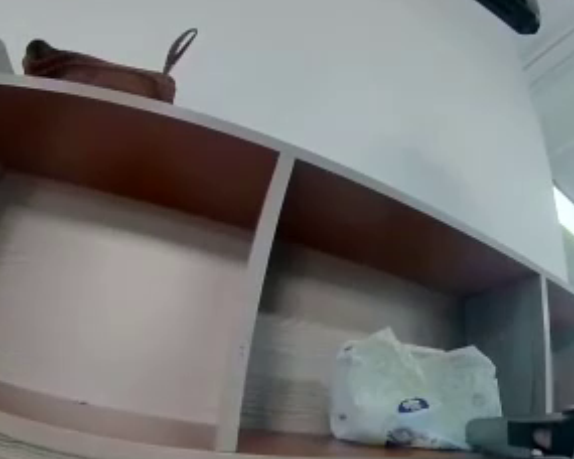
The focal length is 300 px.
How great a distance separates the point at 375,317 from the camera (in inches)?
13.72

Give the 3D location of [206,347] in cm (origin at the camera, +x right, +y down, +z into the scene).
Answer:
(-8.2, 10.7, 29.0)

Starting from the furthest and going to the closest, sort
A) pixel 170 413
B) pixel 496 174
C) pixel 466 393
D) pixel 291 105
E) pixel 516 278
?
pixel 496 174 > pixel 291 105 > pixel 516 278 > pixel 170 413 > pixel 466 393

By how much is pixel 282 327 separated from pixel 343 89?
40.8cm

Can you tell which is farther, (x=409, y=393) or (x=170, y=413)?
(x=170, y=413)

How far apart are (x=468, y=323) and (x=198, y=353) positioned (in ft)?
1.168

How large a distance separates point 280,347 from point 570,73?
6.974 ft

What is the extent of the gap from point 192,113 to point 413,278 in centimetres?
30.5

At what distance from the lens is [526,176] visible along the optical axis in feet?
2.055

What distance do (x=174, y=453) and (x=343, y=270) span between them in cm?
27.1

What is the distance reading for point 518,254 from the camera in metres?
0.274

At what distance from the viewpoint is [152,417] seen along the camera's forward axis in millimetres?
247

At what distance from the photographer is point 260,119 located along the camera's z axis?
448mm

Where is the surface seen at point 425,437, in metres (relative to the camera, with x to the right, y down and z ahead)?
(0.100, 0.159, 0.179)

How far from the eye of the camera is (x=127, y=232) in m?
0.328

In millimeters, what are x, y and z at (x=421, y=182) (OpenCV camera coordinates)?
(211, -87, 481)

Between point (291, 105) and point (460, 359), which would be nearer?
point (460, 359)

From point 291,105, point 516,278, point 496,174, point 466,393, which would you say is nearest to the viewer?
point 466,393

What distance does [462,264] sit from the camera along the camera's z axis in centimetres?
31.3

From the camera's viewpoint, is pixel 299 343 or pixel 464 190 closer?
pixel 299 343

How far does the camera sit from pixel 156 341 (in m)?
0.284

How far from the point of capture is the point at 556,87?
1394 mm

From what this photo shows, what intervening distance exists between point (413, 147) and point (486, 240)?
0.948 feet
